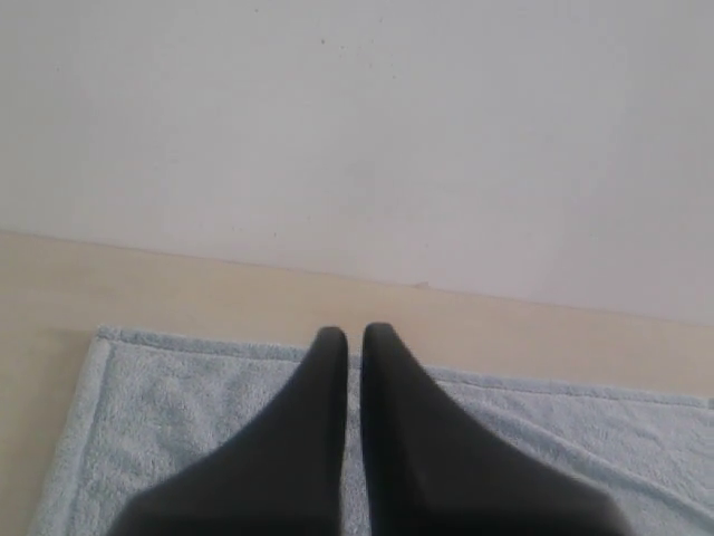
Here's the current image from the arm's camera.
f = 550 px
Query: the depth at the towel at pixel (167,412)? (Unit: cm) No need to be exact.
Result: It's 43 cm away.
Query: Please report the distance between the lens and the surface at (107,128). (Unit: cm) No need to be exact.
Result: Approximately 56 cm.
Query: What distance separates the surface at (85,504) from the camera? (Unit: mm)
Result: Roughly 349 mm from the viewpoint.
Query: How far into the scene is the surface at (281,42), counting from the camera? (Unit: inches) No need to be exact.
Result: That's 21 in.
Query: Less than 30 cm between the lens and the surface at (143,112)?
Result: No
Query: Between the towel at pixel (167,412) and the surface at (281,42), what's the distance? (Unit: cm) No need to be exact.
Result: Best guess: 35 cm.
